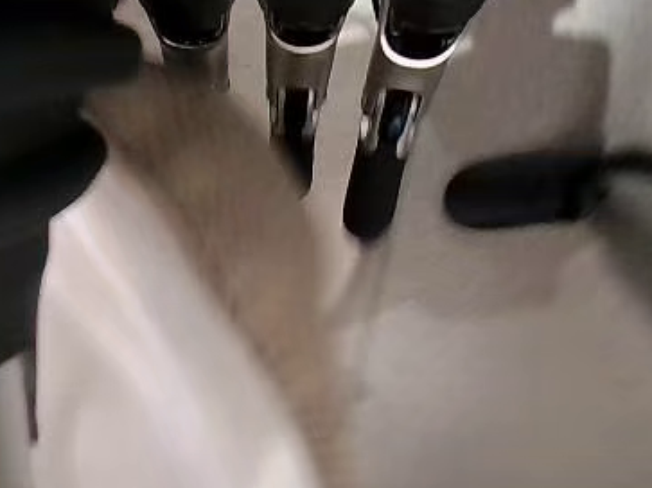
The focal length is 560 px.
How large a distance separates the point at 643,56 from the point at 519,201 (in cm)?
15.0

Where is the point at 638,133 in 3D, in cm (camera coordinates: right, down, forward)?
(27.9, -9.6, 59.6)

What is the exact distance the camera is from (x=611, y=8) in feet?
1.848

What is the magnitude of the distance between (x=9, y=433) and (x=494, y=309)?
62.0 centimetres

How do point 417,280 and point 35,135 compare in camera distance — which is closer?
point 35,135

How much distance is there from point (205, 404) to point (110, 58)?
64mm

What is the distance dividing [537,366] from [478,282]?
12.8 centimetres

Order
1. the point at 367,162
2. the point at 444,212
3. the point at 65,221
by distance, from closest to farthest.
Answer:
the point at 65,221
the point at 367,162
the point at 444,212

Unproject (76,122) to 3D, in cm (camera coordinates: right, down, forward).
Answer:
(-3.1, -1.5, 6.9)

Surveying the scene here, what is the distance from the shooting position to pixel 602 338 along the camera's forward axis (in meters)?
0.665

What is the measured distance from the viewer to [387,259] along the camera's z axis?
65.9 centimetres

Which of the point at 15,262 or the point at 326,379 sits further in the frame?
the point at 326,379

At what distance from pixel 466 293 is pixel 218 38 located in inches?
22.76

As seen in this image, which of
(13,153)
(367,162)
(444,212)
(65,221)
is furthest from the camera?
(444,212)

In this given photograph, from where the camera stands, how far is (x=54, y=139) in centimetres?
6.7

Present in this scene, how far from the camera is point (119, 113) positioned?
0.291ft

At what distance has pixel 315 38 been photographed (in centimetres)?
12.9

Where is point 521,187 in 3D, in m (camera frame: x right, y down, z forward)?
(0.188, -0.052, 0.615)

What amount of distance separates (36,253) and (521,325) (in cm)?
65.3

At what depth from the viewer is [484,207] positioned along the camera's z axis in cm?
62.0

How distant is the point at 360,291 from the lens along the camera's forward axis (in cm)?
68.1

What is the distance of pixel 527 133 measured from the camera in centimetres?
60.2

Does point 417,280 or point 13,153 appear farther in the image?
point 417,280
